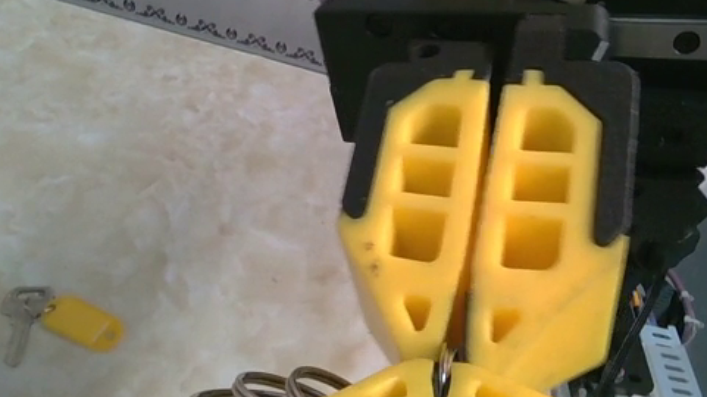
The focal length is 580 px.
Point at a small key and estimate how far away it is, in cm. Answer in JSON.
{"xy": [24, 303], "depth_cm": 34.3}
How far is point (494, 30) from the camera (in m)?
0.132
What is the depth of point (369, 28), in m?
0.141
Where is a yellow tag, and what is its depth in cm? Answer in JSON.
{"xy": [72, 318], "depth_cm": 34.2}
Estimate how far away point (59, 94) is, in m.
0.481
